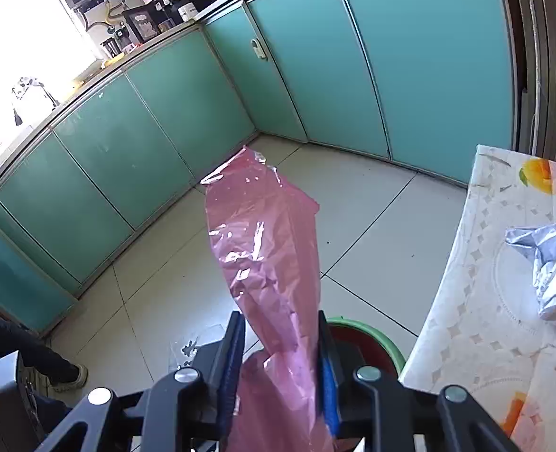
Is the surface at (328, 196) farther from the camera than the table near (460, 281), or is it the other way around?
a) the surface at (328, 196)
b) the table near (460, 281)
a

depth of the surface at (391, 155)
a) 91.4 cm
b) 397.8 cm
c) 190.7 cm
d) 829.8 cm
a

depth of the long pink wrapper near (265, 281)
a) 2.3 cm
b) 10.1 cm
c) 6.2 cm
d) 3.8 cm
b

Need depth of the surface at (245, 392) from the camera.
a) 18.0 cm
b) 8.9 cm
b

